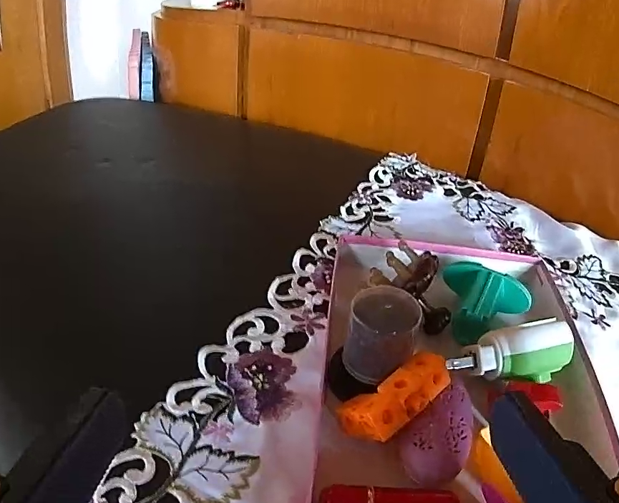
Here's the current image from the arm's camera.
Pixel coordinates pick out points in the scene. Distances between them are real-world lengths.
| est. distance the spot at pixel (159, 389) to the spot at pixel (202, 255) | 15 cm |
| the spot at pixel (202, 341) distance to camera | 30 cm |
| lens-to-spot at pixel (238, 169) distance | 53 cm |
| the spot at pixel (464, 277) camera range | 32 cm |
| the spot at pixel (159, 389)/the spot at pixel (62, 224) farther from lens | The spot at pixel (62, 224) |
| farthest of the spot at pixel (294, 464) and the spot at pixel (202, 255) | The spot at pixel (202, 255) |
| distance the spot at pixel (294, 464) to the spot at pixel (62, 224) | 35 cm |
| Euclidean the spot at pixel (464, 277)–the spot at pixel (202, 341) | 20 cm |
